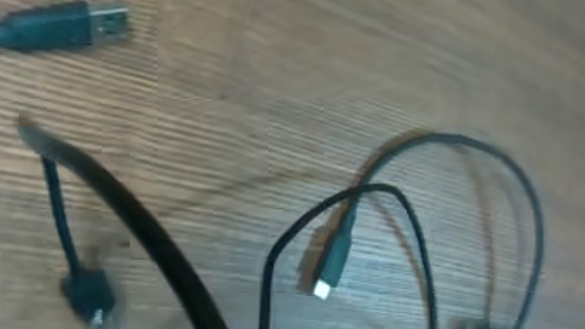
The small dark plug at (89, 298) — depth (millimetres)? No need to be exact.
193mm
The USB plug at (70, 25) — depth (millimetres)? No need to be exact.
181mm
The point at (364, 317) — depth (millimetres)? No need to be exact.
263mm
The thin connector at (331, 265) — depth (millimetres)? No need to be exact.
248mm
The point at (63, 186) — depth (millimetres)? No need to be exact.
191mm
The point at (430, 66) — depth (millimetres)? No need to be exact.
288mm
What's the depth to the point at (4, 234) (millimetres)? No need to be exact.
180mm
